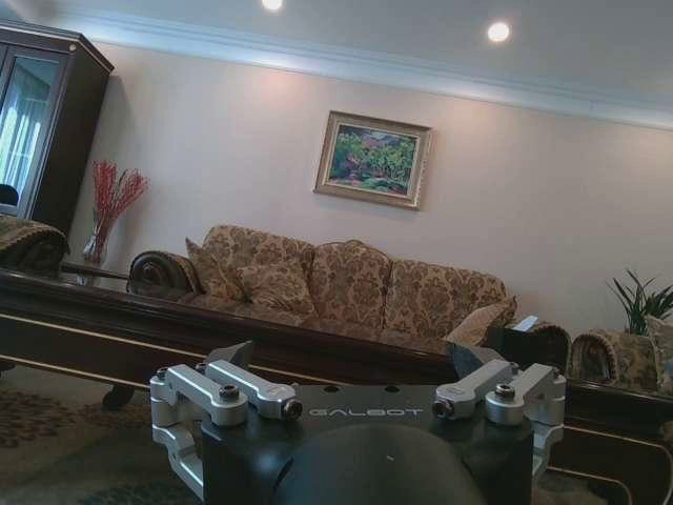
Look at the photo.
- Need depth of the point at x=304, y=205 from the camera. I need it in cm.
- roughly 299.8cm
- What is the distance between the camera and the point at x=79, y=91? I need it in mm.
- roughly 2869mm
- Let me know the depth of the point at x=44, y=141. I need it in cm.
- roughly 270.8cm
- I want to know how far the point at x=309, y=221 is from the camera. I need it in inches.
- roughly 117.4in
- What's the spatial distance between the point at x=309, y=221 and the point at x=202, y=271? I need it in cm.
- roughly 100.5cm
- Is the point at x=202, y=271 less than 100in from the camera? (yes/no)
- yes
